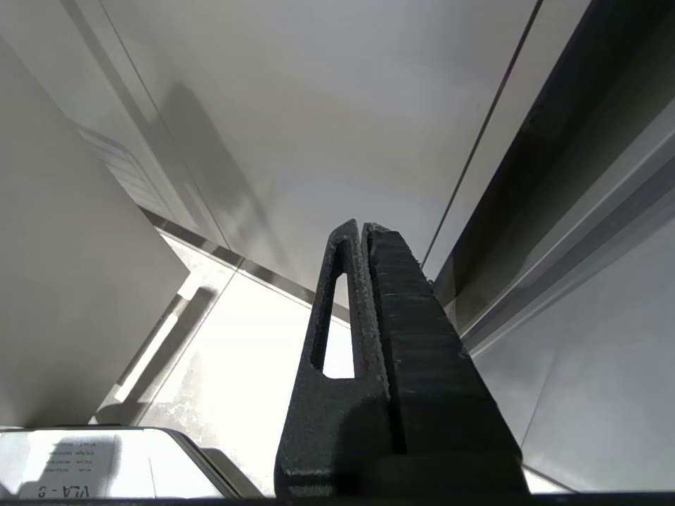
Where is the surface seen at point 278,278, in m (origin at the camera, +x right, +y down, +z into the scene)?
(-0.118, 0.050, 0.876)

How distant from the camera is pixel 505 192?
1.174ft

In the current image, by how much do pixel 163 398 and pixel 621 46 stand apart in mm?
811

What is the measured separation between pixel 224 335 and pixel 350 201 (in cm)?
48.4

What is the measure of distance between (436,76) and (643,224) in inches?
6.02

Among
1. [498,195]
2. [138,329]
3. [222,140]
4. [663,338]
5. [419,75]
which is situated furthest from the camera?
[138,329]

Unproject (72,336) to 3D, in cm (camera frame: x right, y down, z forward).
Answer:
(-34.5, 10.9, 57.2)

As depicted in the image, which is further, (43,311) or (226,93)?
(43,311)

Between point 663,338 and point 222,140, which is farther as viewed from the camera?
point 222,140

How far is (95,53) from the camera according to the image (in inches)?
17.08

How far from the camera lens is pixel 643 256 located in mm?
185

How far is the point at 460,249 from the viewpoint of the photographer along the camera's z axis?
0.45m

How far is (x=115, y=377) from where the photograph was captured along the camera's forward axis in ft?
2.37

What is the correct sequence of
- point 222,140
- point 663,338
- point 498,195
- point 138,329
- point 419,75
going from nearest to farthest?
point 663,338, point 419,75, point 498,195, point 222,140, point 138,329

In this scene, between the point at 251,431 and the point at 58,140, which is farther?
the point at 251,431

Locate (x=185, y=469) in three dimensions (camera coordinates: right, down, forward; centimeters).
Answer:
(-17.6, 24.9, 51.0)

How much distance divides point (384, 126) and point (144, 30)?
0.712 ft

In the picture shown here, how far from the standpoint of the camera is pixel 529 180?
0.34 metres

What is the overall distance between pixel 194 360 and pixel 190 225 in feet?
0.81

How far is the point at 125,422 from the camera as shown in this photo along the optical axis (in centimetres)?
78.1

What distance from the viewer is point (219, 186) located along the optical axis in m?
0.58

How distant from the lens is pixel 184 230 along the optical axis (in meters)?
0.92

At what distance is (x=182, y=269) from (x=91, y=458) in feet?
1.08
